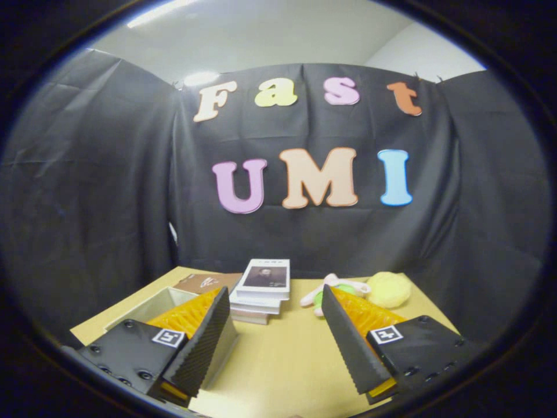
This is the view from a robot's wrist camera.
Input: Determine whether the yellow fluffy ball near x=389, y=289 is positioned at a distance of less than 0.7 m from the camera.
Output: yes
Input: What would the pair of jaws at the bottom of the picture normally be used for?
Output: They are normally used for gripping and picking up objects.
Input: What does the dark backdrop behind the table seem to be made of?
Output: It seems to be made of black fabric, with visible creases and folds.
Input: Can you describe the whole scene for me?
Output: A two-jawed gripper reaches toward a light wood-coloured table holding a pale open box, a stack of books or flat boxes, and some soft-looking toys. Behind the table hangs a dark curtain decorated with colourful letters that spell "Fast UMI".
